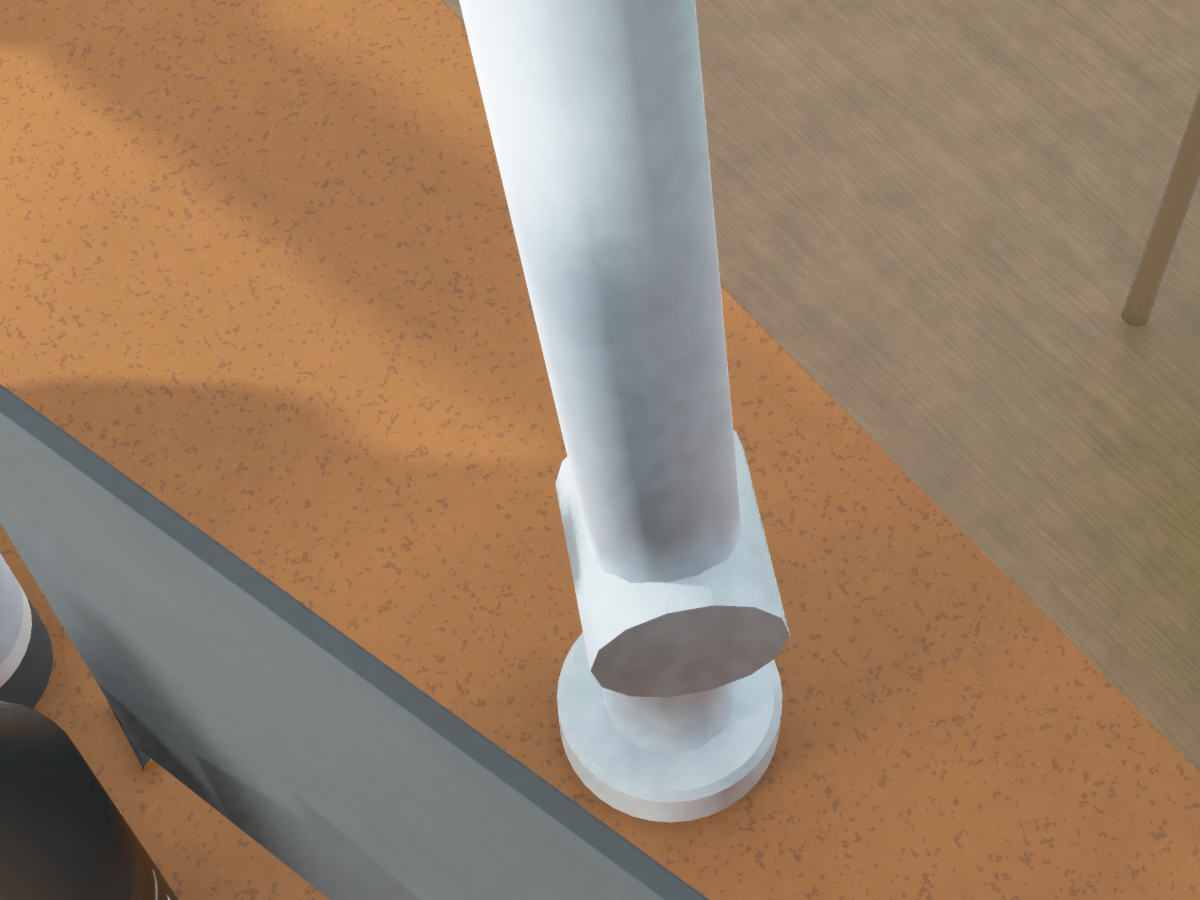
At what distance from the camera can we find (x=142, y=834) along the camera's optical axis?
38.15 inches

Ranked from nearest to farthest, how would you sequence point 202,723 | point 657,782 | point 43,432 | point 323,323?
point 43,432
point 202,723
point 657,782
point 323,323

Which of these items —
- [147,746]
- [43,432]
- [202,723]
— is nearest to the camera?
[43,432]

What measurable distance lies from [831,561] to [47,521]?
0.508 meters

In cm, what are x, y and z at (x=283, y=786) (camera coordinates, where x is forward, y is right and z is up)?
(69.7, -11.3, -12.0)

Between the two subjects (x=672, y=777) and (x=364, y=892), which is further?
(x=672, y=777)

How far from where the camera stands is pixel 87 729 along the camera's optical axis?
3.277 feet

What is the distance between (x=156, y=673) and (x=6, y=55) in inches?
26.39

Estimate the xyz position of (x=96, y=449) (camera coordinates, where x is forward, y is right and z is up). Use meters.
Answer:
(1.085, -0.279, 0.000)

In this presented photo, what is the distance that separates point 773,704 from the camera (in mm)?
957

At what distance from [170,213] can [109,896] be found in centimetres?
51.4

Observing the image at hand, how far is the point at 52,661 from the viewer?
1.019 metres

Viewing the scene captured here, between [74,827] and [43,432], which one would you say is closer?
[43,432]

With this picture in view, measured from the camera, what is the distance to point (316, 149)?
46.91 inches

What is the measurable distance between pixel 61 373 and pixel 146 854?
0.369 m

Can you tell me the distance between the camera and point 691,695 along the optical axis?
890 mm

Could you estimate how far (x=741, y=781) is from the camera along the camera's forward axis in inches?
37.21

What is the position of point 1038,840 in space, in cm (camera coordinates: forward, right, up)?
(95.4, 21.4, -19.0)

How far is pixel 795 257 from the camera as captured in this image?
81.38 inches

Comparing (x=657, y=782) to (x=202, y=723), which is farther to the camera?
(x=657, y=782)

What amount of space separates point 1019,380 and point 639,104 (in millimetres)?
1496

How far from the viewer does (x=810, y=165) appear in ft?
6.988

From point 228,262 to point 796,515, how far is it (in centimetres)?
36.8
